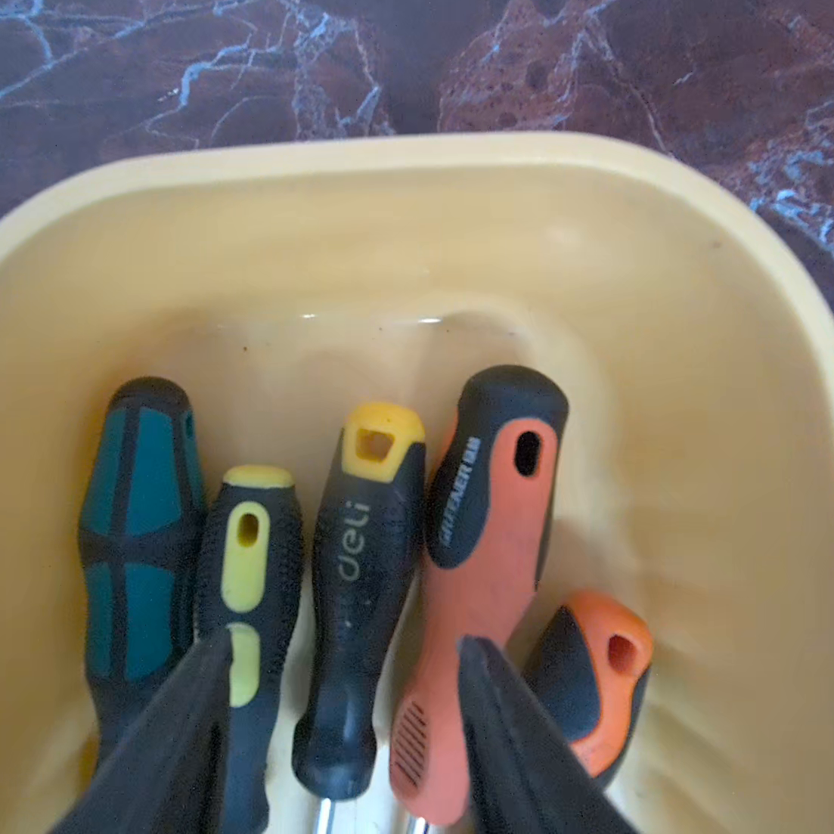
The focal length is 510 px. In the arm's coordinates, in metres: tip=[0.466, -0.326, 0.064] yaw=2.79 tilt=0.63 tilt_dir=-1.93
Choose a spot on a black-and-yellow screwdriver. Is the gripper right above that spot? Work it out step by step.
Black-and-yellow screwdriver: pixel (366, 555)
Spot straight below the gripper: (342, 624)
Gap right in the image ≈ 0.005 m
Gap up in the image ≈ 0.016 m
Image right, in the arm's axes = (cos(yaw), sin(yaw)) = (cos(2.79), sin(2.79)) = (-0.939, 0.344)
Image up, in the arm's axes = (-sin(yaw), cos(yaw)) = (-0.344, -0.939)
Move = gap right × image right + gap up × image up = 0.005 × (-0.939, 0.344) + 0.016 × (-0.344, -0.939) = (-0.010, -0.013) m
New position = tip + move = (0.466, -0.326) + (-0.010, -0.013) = (0.456, -0.339) m
Distance to move = √((-0.010)² + (-0.013)²) = 0.016 m
Lined up (within 0.02 m)? 0.016 < 0.02, so yes
